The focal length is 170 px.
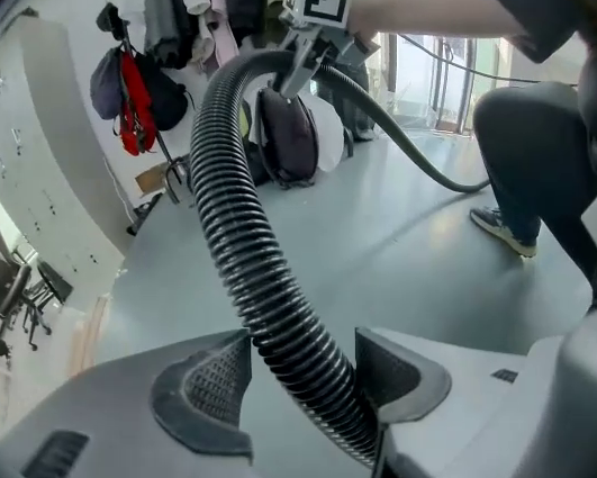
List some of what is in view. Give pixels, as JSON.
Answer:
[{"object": "hose", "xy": [241, 256]}]

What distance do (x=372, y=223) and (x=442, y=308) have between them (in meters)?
0.30

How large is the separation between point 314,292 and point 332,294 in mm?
38

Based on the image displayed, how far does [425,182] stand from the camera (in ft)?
2.21

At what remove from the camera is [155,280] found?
423 millimetres

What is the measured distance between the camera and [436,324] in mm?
256

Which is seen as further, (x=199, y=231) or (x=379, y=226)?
(x=199, y=231)

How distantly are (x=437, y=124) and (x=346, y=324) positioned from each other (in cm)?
284.1

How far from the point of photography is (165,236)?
58.1cm

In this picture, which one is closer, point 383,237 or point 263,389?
point 263,389

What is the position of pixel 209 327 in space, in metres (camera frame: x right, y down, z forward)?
(-0.190, 0.186, 0.311)

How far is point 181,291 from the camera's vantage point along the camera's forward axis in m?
0.39

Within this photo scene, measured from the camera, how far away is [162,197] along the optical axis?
0.90m

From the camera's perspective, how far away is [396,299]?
312 mm

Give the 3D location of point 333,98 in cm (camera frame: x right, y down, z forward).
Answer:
(22.3, -93.4, 94.0)

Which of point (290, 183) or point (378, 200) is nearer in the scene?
point (378, 200)

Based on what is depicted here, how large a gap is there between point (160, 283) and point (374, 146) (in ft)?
4.68

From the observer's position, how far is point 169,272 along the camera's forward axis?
0.44 metres
